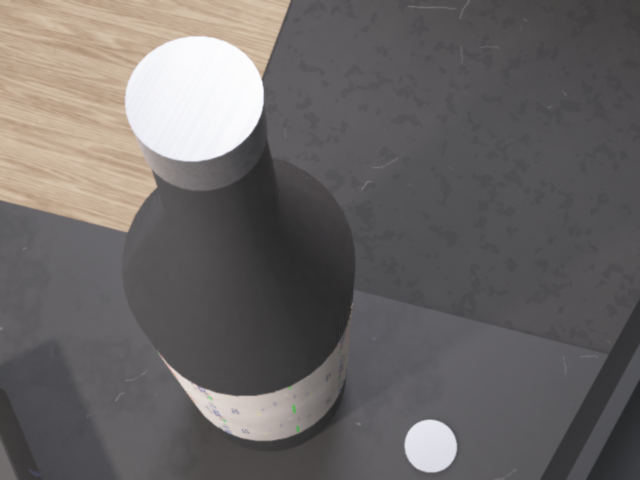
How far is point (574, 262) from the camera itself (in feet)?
1.719

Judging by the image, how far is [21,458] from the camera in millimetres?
466

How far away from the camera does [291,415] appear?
405mm

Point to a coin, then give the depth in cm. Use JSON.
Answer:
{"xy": [430, 446], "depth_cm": 49.0}

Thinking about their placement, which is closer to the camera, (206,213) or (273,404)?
(206,213)

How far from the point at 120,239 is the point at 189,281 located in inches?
9.91

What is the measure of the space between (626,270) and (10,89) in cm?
112.7

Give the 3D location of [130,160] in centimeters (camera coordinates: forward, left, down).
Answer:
(141.0, 26.4, -11.1)

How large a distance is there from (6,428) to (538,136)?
1.017 ft

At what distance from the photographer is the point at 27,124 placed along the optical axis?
4.688 feet

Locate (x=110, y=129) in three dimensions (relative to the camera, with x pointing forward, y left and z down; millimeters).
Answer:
(1425, 295, -156)

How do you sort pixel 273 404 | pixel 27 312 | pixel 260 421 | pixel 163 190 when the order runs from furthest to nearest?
1. pixel 27 312
2. pixel 260 421
3. pixel 273 404
4. pixel 163 190

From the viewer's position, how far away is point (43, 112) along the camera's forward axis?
4.707ft

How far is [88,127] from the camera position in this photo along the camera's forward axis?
56.17 inches

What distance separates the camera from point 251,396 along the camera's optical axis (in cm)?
35.0

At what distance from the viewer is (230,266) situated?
0.911 ft

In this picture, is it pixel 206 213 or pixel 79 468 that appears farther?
pixel 79 468

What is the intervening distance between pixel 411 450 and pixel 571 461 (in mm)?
89
